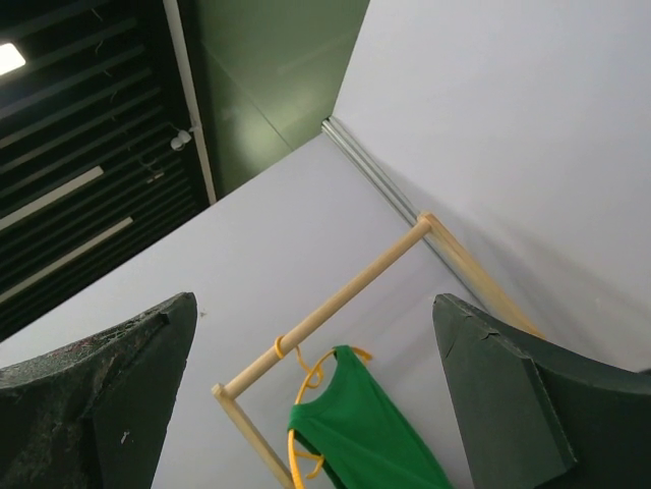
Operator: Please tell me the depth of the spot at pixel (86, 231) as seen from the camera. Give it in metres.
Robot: Approx. 2.519 m
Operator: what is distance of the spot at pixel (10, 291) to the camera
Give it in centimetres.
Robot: Approx. 239.9 cm
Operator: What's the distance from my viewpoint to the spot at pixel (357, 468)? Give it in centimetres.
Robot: Approx. 64.0 cm
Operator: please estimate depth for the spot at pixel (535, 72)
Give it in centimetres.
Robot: Approx. 57.4 cm
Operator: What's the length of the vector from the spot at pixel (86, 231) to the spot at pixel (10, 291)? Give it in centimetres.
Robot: Approx. 55.7 cm
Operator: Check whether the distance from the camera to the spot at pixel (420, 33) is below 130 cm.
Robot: Yep
